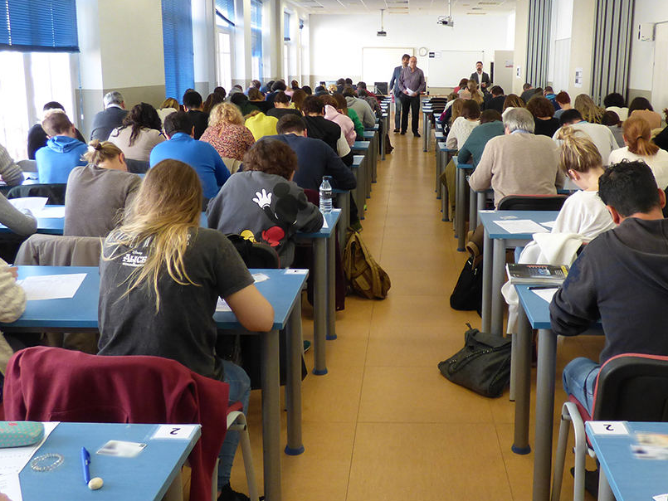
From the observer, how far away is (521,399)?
9.27 ft

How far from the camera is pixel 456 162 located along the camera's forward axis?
6.21 m

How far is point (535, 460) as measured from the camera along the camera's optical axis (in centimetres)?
245

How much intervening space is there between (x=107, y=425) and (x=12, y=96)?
632 cm

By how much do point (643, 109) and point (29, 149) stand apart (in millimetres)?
5833

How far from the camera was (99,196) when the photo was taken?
3.41 meters

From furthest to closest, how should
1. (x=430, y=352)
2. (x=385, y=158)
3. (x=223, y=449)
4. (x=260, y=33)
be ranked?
(x=260, y=33) > (x=385, y=158) > (x=430, y=352) > (x=223, y=449)

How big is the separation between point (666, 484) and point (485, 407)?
2005mm

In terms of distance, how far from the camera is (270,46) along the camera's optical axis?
59.7ft

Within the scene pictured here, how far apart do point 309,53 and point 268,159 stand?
72.8 feet

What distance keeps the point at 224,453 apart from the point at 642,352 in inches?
53.9

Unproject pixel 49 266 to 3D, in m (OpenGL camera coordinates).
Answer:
(-1.14, -0.06, -3.05)

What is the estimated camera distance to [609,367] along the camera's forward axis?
1.81m

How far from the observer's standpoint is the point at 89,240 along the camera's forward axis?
10.2 ft

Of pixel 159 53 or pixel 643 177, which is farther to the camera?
pixel 159 53

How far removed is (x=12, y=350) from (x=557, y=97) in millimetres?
7483

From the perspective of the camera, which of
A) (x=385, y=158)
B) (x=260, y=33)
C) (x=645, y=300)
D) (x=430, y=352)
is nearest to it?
(x=645, y=300)

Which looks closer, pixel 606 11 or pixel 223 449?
pixel 223 449

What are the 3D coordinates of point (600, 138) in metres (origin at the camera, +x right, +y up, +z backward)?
(2.13, 0.90, -5.53)

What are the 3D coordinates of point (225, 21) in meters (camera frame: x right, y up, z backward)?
(-2.05, 4.37, -13.73)

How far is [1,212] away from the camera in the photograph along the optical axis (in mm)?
3346

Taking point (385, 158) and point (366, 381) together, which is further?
point (385, 158)

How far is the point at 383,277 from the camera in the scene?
4.90 metres
